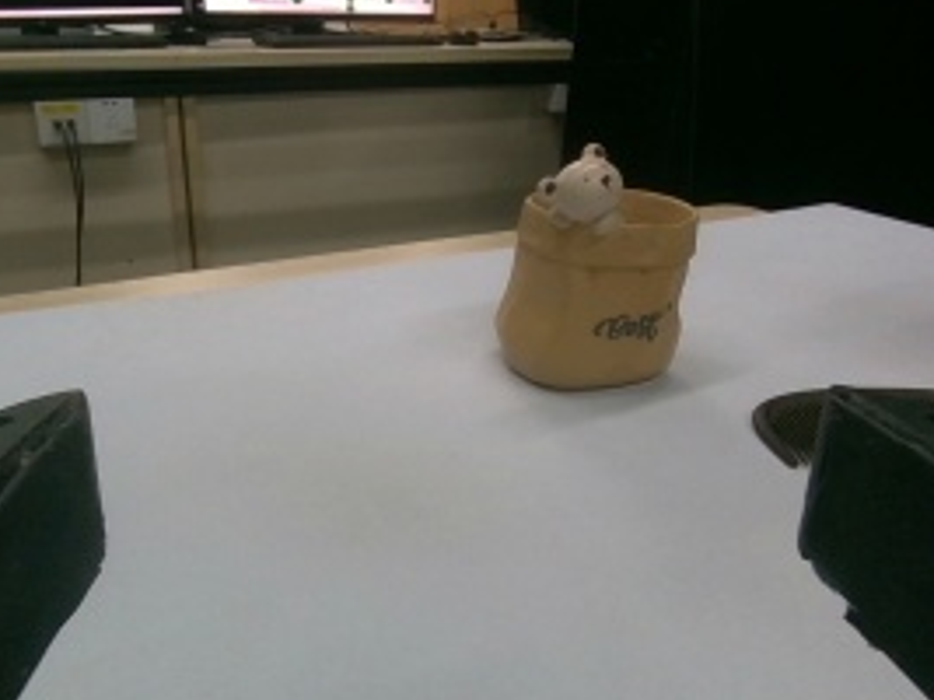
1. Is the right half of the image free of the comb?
no
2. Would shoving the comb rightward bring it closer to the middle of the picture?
no
